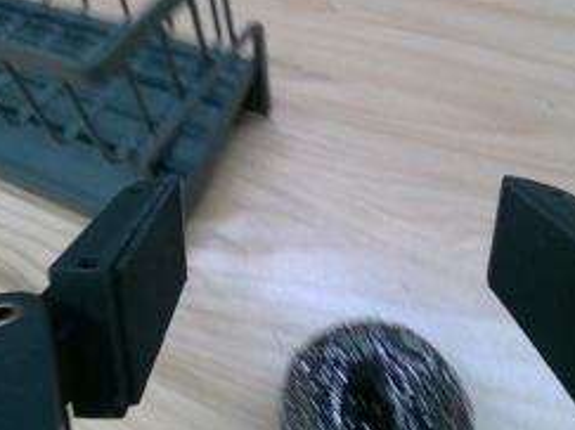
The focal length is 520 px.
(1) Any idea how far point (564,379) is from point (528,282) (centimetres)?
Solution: Close to 1.7 cm.
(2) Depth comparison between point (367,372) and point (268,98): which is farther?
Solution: Farther: point (268,98)
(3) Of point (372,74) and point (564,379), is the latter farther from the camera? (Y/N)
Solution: N
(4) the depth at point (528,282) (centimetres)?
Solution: Approximately 9.1 cm.
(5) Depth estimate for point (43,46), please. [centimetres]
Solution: Roughly 26.4 cm from the viewpoint.
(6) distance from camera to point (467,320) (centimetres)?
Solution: About 20.2 cm from the camera.
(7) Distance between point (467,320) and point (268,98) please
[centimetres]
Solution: It's about 14.5 cm.
